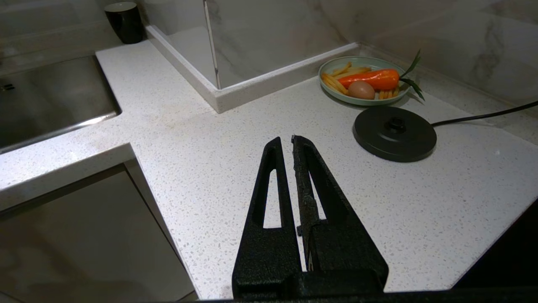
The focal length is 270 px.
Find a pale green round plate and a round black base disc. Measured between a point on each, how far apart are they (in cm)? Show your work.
Pale green round plate: at (328, 66), depth ≈ 63.7 cm
Round black base disc: at (395, 134), depth ≈ 47.0 cm
Offset in the image plane ≈ 19.0 cm
Depth offset = 63.7 − 47.0 = 16.7 cm
Distance = √(offset in the image plane² + depth offset²) = √(19.0² + 16.7²) = 25.3 cm
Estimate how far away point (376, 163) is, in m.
0.437
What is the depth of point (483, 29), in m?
0.470
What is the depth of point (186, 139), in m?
0.497
